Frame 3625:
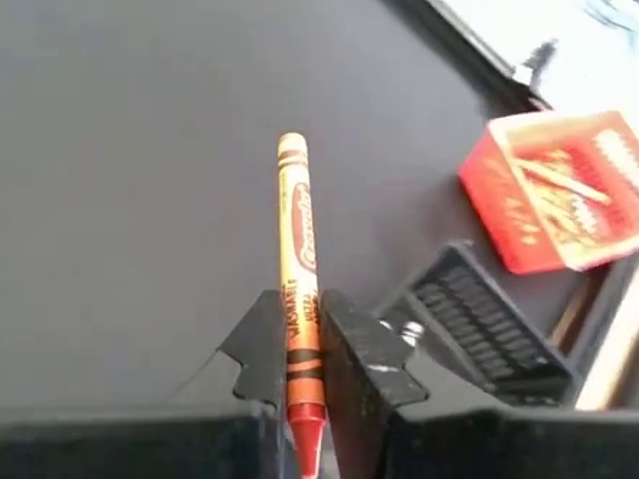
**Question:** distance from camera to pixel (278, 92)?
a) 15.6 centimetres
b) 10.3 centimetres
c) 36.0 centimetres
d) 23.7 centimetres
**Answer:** c

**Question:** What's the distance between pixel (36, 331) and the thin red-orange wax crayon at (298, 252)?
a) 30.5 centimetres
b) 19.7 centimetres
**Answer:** b

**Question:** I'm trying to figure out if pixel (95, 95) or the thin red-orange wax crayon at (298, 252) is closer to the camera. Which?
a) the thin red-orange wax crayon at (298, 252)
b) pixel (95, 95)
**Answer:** a

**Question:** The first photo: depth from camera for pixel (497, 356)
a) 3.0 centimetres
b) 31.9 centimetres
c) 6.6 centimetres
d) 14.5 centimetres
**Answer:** b

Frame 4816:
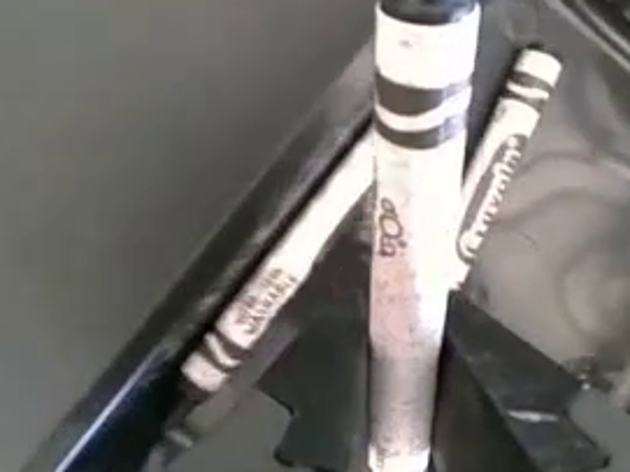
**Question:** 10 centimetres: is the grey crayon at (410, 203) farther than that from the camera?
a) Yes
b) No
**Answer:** b

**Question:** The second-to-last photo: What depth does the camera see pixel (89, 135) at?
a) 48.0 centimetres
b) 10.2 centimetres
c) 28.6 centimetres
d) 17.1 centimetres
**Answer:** c

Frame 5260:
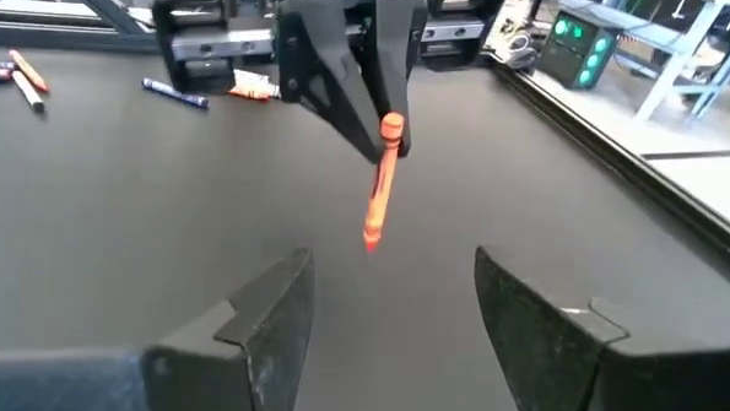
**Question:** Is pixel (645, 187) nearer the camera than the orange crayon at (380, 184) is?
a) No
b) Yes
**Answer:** a

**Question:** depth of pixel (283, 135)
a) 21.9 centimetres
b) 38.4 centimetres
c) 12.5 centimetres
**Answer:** b

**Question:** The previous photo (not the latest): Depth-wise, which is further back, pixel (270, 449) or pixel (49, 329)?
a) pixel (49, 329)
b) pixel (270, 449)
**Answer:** a

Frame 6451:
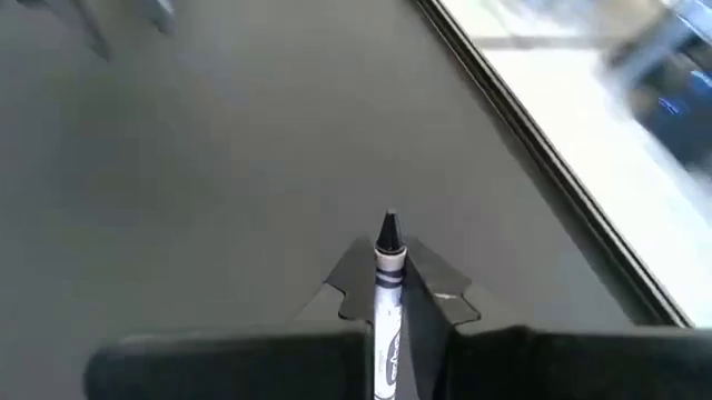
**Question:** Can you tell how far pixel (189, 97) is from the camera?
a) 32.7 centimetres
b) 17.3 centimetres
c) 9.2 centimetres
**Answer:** a

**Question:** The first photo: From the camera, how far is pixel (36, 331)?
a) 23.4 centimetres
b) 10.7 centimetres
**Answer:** a

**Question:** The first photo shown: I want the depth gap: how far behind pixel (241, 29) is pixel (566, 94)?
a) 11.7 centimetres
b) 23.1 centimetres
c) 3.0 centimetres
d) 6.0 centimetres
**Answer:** a

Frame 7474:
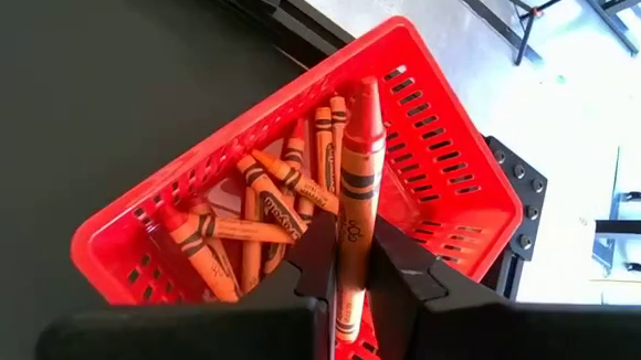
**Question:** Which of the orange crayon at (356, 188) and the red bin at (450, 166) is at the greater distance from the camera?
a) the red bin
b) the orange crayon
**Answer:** a

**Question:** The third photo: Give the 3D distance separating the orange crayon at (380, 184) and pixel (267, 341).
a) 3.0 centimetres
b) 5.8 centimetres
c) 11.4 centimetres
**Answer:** c

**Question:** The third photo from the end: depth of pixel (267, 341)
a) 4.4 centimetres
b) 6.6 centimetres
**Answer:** b

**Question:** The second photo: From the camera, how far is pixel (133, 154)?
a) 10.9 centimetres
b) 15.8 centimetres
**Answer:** b

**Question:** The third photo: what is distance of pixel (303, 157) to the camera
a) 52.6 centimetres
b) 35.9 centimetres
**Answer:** b

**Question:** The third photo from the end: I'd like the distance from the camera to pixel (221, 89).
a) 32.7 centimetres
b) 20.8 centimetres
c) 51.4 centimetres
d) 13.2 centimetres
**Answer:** b

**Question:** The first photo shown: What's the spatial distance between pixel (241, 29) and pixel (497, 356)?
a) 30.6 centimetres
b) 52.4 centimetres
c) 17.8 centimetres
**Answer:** a

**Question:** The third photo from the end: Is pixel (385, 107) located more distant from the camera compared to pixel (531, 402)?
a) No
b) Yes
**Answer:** b

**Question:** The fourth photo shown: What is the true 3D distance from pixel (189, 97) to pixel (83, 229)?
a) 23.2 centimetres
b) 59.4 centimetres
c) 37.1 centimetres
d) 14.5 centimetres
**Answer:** d

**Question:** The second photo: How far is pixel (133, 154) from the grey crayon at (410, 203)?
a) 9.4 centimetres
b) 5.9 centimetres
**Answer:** a

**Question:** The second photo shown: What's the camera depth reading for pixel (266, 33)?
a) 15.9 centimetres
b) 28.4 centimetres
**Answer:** a

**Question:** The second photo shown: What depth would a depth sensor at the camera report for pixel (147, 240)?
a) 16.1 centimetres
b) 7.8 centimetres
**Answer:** a

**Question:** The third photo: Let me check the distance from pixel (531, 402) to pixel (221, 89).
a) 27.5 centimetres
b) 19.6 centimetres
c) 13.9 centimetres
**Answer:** b

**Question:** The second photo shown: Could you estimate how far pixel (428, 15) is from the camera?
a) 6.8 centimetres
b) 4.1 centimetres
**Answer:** a

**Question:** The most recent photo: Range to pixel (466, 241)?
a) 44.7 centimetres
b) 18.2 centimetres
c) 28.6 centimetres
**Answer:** b

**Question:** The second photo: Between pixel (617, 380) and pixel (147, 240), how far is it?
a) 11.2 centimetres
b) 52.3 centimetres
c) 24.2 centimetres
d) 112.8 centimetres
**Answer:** a

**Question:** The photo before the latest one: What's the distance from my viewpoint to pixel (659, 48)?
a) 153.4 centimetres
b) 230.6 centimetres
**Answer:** b

